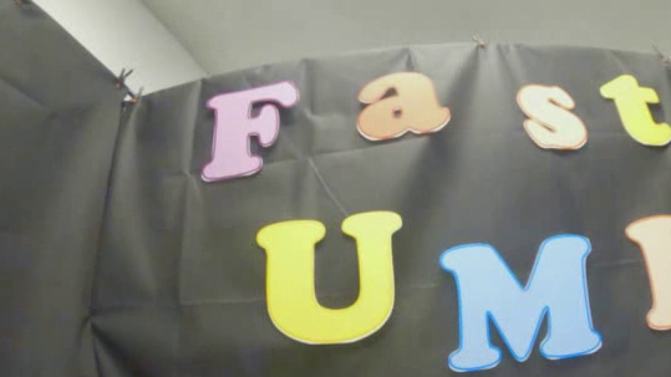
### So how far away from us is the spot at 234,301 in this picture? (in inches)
35.8 inches

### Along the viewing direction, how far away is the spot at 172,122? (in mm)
1287 millimetres

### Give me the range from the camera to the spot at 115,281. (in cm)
95.7 centimetres

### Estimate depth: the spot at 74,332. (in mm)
817 millimetres

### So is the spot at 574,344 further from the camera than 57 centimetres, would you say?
yep

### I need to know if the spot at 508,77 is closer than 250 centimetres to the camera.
yep

